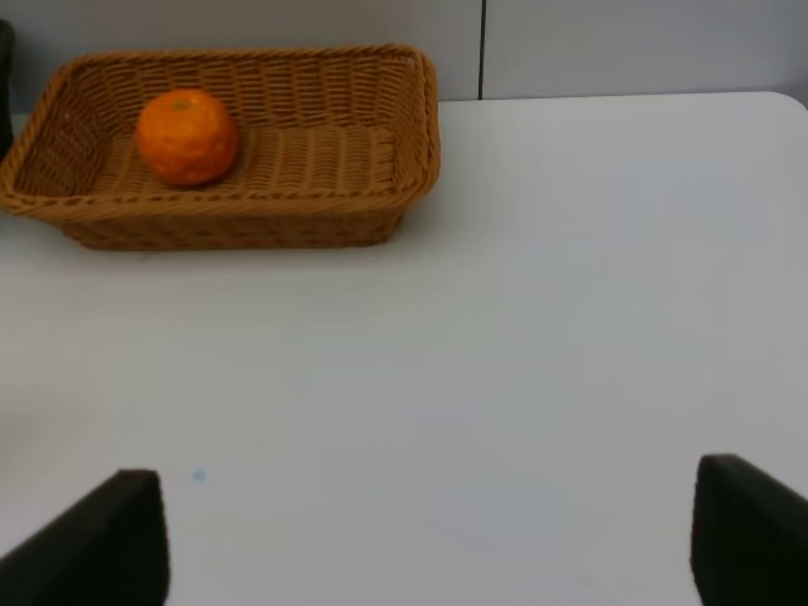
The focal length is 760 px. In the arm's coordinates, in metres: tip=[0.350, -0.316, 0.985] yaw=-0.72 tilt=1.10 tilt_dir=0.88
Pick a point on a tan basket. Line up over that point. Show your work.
Tan basket: at (314, 221)
Spot straight below the gripper: below the image
Offset right in the image ≈ -0.075 m
Offset up in the image ≈ 0.324 m
Image right, in the arm's axes = (cos(yaw), sin(yaw)) = (cos(-0.72), sin(-0.72)) = (0.752, -0.659)
Image up, in the arm's axes = (-sin(yaw), cos(yaw)) = (0.659, 0.752)
Move = offset right × image right + offset up × image up = -0.075 × (0.752, -0.659) + 0.324 × (0.659, 0.752) = (0.157, 0.293) m
New position = tip + move = (0.350, -0.316) + (0.157, 0.293) = (0.507, -0.023) m
Distance to move = √(0.157² + 0.293²) = 0.332 m
Lined up before moving (within 0.02 m)? 0.332 ≥ 0.02, so no
